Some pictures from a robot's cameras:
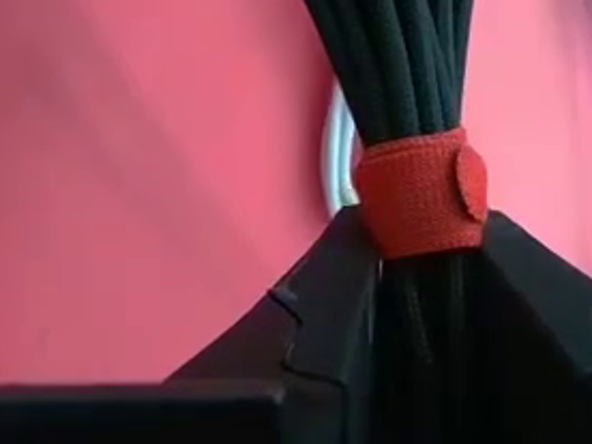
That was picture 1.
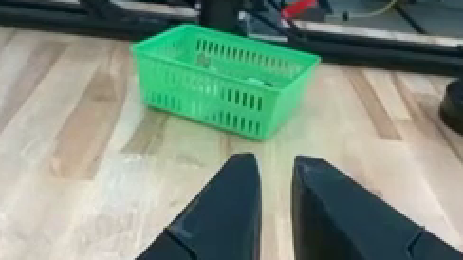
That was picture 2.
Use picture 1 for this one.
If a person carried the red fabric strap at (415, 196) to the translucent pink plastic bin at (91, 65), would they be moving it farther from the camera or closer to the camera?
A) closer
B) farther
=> B) farther
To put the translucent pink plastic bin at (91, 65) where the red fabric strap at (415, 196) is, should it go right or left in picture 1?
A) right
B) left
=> A) right
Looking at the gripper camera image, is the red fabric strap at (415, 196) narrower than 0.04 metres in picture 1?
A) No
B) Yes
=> B) Yes
